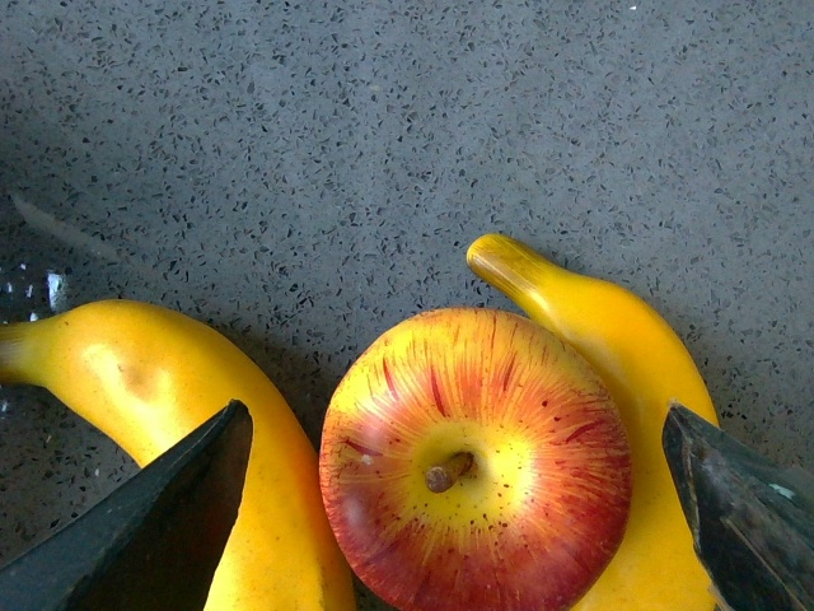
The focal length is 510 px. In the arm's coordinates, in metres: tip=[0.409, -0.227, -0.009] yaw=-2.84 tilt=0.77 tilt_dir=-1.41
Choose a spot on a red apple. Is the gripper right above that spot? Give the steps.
Red apple: pixel (477, 460)
Going straight down, the gripper lands at: (449, 418)
Offset right in the image ≈ 0.008 m
Offset up in the image ≈ -0.008 m
Image right, in the arm's axes = (cos(yaw), sin(yaw)) = (cos(-2.84), sin(-2.84)) = (-0.955, -0.297)
Image up, in the arm's axes = (-sin(yaw), cos(yaw)) = (0.297, -0.955)
Move = offset right × image right + offset up × image up = 0.008 × (-0.955, -0.297) + (-0.008) × (0.297, -0.955) = (-0.010, 0.005) m
Goal = tip + move = (0.409, -0.227) + (-0.010, 0.005) = (0.399, -0.222) m
Length of the move = √((-0.010)² + 0.005²) = 0.011 m
Lined up (within 0.02 m)? 0.011 < 0.02, so yes
